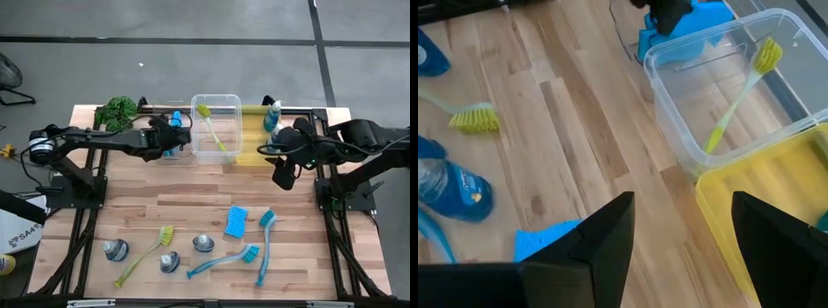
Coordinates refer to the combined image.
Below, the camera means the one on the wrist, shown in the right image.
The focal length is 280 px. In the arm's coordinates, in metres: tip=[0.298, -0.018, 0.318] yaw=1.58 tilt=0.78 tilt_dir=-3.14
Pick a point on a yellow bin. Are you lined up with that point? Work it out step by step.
Yellow bin: pixel (783, 196)
Going straight down, the gripper lands at: (667, 258)
Gap right in the picture ~ 0.197 m
Gap up in the picture ~ 0.099 m
Picture right, in the arm's axes = (cos(yaw), sin(yaw)) = (cos(1.58), sin(1.58)) = (-0.009, 1.000)
Picture up, in the arm's axes = (-sin(yaw), cos(yaw)) = (-1.000, -0.009)
Move = gap right * picture right + gap up * picture up = 0.197 * (-0.009, 1.000) + 0.099 * (-1.000, -0.009) = (-0.101, 0.196) m
New position = tip + move = (0.298, -0.018) + (-0.101, 0.196) = (0.197, 0.178) m
Distance to move = sqrt((-0.101)**2 + 0.196**2) = 0.220 m
Lined up (within 0.02 m)? 0.220 >= 0.02, so no
